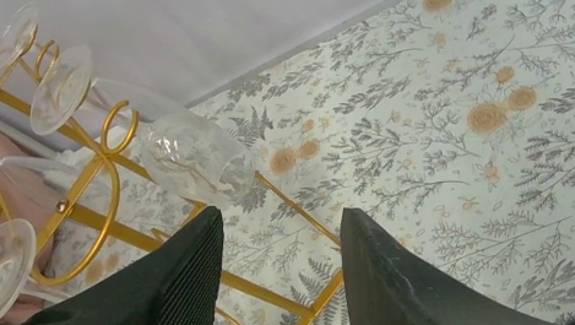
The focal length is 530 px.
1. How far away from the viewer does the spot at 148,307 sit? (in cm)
8.1cm or so.
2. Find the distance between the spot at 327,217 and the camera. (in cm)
Estimated at 62.1cm.
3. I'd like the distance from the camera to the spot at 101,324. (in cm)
It's roughly 7.2cm from the lens.
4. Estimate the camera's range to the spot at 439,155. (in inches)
About 22.7in from the camera.
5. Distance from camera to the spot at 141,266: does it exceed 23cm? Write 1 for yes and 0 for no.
0
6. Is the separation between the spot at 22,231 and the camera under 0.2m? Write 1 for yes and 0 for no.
0
